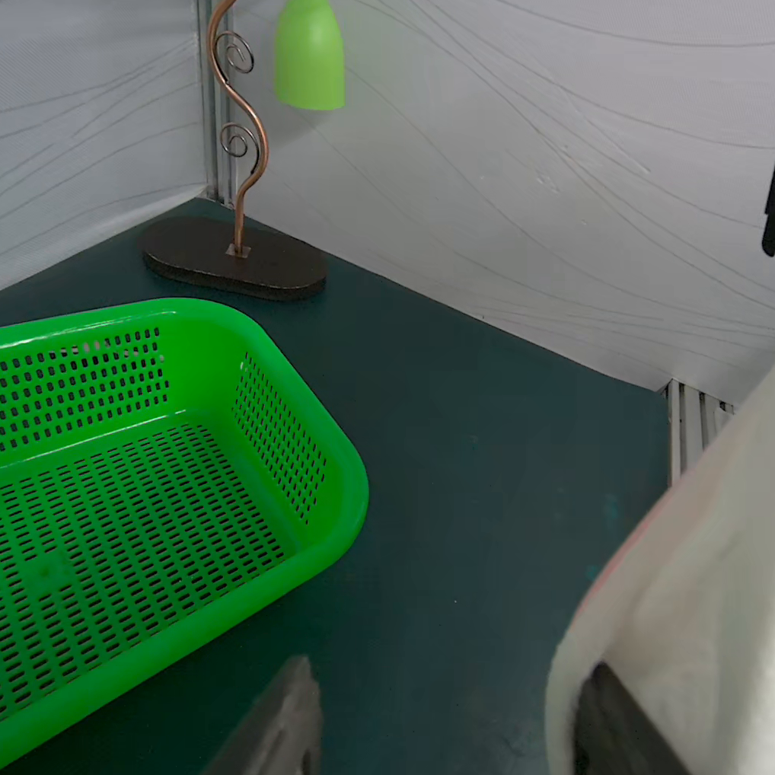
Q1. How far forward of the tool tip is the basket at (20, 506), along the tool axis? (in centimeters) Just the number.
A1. 23.4

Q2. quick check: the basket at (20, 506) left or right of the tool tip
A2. left

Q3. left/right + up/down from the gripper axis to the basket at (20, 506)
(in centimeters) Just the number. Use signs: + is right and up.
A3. -30.6, -14.4

